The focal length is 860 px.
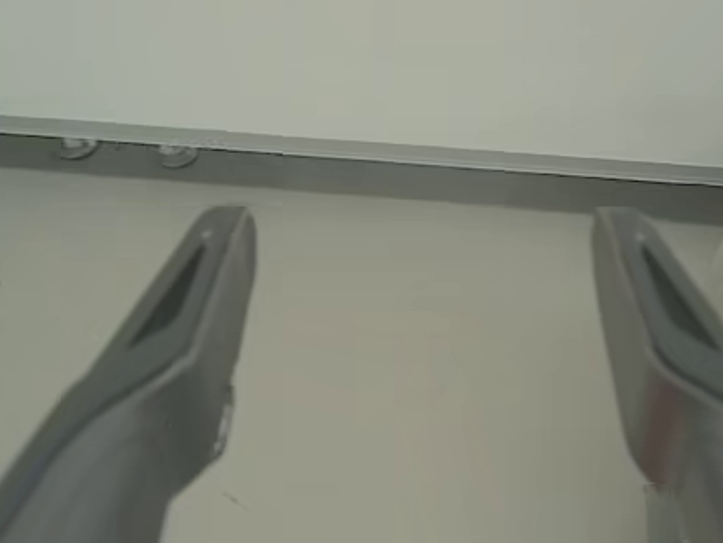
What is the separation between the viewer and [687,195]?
77.5 centimetres

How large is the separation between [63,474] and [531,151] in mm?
665

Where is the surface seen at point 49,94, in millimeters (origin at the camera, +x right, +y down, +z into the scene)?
(-272, -155, 739)

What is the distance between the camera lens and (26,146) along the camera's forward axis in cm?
86.3

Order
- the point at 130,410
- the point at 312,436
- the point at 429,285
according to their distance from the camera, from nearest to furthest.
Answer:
the point at 130,410, the point at 312,436, the point at 429,285

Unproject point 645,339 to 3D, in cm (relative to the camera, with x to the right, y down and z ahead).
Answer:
(2.9, 0.7, 8.7)

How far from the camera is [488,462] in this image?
0.603m

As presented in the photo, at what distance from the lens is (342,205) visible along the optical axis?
2.586ft

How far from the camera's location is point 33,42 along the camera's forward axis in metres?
0.701

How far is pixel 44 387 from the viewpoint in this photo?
0.657 meters

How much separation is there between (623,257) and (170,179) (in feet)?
2.488

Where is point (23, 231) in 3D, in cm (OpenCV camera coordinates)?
(-30.3, -3.7, 77.8)

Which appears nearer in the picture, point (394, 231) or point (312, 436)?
point (312, 436)

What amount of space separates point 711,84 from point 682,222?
164 millimetres

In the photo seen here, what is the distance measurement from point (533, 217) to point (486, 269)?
8.2 centimetres

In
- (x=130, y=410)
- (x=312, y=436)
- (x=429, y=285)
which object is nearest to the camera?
(x=130, y=410)

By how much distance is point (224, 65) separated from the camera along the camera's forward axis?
27.13 inches

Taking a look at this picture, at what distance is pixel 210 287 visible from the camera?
0.095 metres

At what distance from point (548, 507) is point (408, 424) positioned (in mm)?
111

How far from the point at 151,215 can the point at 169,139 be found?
7.5 centimetres

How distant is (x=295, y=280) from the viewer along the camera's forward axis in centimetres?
72.4
